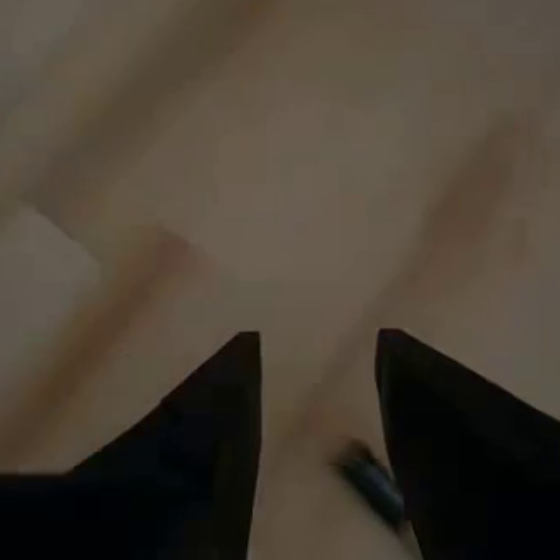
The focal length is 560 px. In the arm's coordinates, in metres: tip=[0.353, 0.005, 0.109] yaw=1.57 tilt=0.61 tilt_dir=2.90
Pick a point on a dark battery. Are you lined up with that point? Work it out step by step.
Dark battery: at (371, 480)
Spot straight below the gripper: (253, 376)
Offset right in the picture ≈ 0.045 m
Offset up in the picture ≈ -0.039 m
Picture right, in the arm's axes = (cos(yaw), sin(yaw)) = (cos(1.57), sin(1.57)) = (0.001, 1.000)
Picture up, in the arm's axes = (-sin(yaw), cos(yaw)) = (-1.000, 0.001)
Move = offset right × picture right + offset up × picture up = 0.045 × (0.001, 1.000) + (-0.039) × (-1.000, 0.001) = (0.039, 0.045) m
Target = tip + move = (0.353, 0.005) + (0.039, 0.045) = (0.392, 0.050) m
Distance to move = √(0.039² + 0.045²) = 0.060 m
Lined up (within 0.02 m)? 0.060 ≥ 0.02, so no
